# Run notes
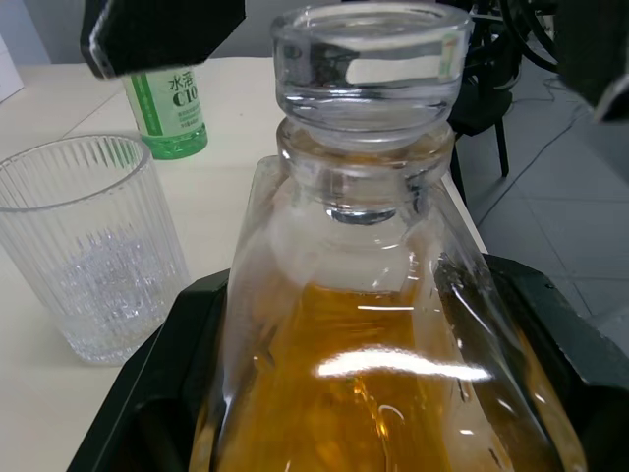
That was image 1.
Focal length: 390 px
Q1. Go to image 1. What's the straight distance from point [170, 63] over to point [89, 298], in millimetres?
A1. 127 millimetres

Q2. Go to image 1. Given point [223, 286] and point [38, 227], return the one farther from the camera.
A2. point [38, 227]

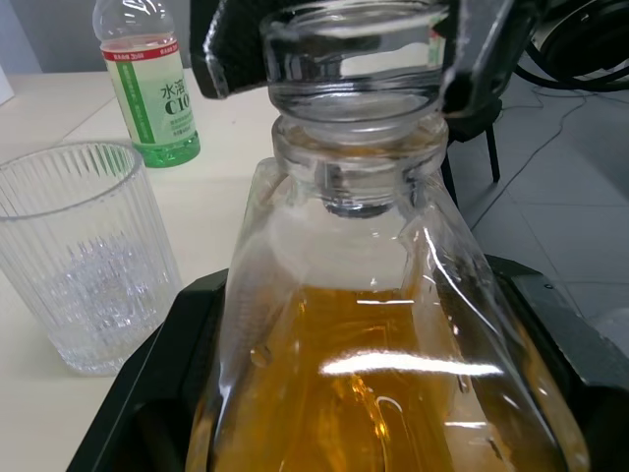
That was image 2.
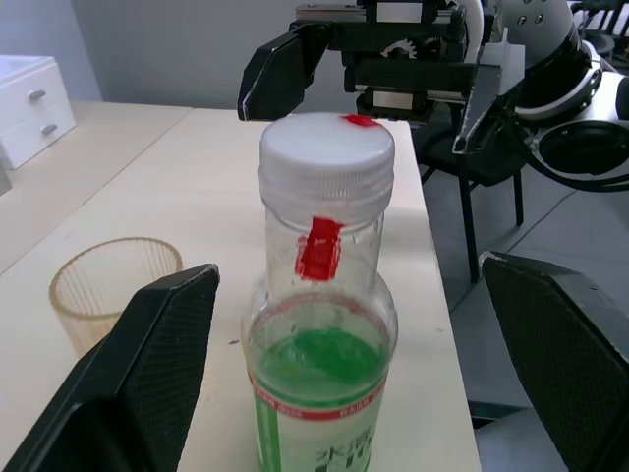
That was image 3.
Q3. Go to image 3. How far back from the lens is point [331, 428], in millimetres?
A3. 150 millimetres

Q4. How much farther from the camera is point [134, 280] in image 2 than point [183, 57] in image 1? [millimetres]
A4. 94 millimetres

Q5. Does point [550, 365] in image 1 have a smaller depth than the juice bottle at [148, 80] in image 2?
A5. yes

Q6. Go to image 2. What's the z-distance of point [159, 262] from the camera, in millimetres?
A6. 181 millimetres

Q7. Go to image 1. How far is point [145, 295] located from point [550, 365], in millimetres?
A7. 164 millimetres

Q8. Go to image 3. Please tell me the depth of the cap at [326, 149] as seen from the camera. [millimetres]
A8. 102 millimetres

